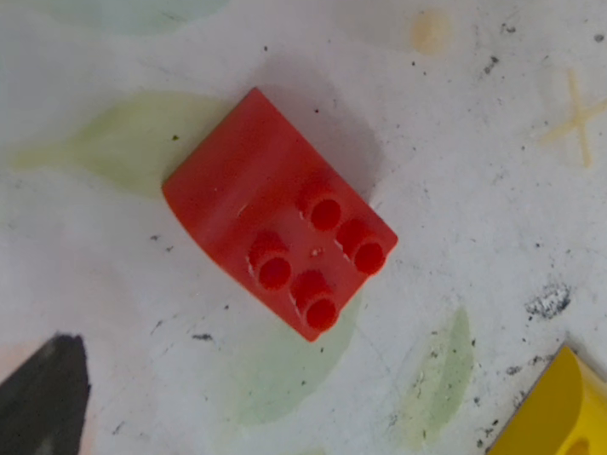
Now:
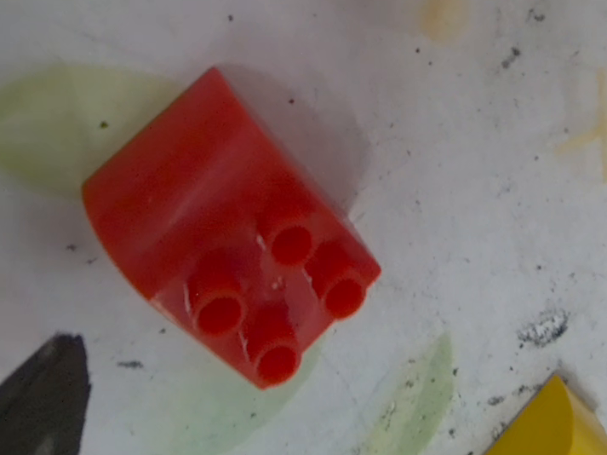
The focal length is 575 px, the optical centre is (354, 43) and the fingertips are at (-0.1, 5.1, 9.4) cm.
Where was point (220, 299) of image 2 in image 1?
[274, 259]
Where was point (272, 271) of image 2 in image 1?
[311, 241]
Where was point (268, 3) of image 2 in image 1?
[294, 35]
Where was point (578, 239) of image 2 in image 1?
[569, 218]
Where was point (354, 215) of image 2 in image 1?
[373, 203]
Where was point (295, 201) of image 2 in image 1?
[325, 184]
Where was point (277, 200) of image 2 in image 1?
[311, 183]
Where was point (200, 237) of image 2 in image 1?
[254, 220]
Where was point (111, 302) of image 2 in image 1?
[186, 283]
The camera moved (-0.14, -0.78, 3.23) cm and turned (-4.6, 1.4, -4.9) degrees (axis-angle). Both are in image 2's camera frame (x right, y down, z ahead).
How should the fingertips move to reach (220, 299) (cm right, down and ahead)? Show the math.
Same point in image 1: (274, 259)
Lens distortion: small
With the camera's turn undone = (274, 259) rotated by (4.6, -1.4, 4.9) degrees = (246, 201)
Parallax in y = 201 - 299 = -98 px
Pixels from centre = 201 - 43 = 158 px
Depth = (focal length * move down - pixels from centre * move ahead) / parallax = (575 * (-0.78) - 158 * 3.23) / (-98) = (-448.5 - 510.34) / (-98) = -958.84 / (-98) = 9.8 cm
Right of the camera: about -2.3 cm
Down from the camera: about 4.1 cm
From the fingertips = (right, down, depth) - fingertips = (-2.3, 4.1, 9.8) - (-0.1, 5.1, 9.4) = (-2.2, -1.0, 0.4) cm
Would closing now pinch that exact spot? maybe
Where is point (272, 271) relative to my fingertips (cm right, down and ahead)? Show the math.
Same point in image 1: (311, 241)
Lens distortion: small
With the camera's turn undone = (311, 241) rotated by (4.6, -1.4, 4.9) degrees = (284, 186)
Parallax in y = 186 - 271 = -85 px
Pixels from centre = 186 - 43 = 143 px
Depth = (focal length * move down - pixels from centre * move ahead) / parallax = (575 * (-0.78) - 143 * 3.23) / (-85) = (-448.5 - 461.89) / (-85) = -910.39 / (-85) = 10.7 cm
Right of the camera: about -1.5 cm
Down from the camera: about 4.0 cm
From the fingertips = (right, down, depth) - fingertips = (-1.5, 4.0, 10.7) - (-0.1, 5.1, 9.4) = (-1.4, -1.1, 1.3) cm
Would closing now pinch that exact spot? no
